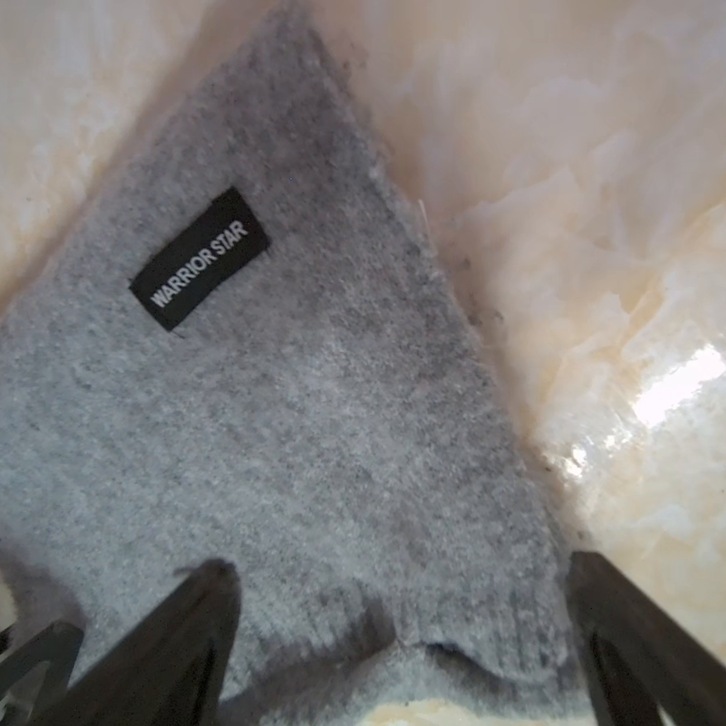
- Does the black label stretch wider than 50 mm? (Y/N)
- N
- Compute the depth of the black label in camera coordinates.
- 144 mm
